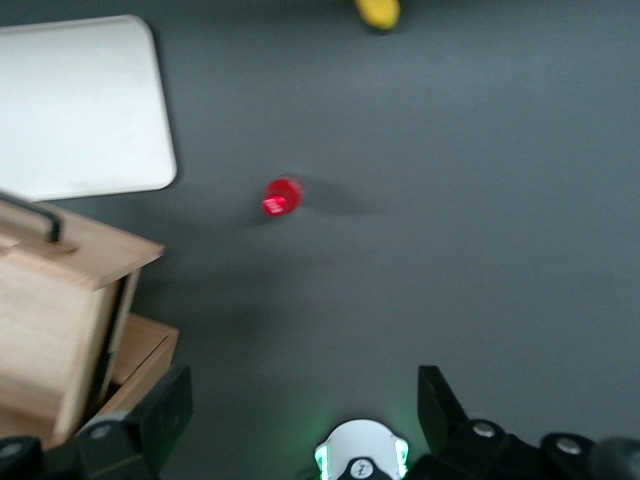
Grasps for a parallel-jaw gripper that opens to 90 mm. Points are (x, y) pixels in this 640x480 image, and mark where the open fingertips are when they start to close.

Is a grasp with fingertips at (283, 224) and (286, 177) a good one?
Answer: Yes

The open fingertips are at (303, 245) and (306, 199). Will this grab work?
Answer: No

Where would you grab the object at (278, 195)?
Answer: [[258, 189], [301, 209]]

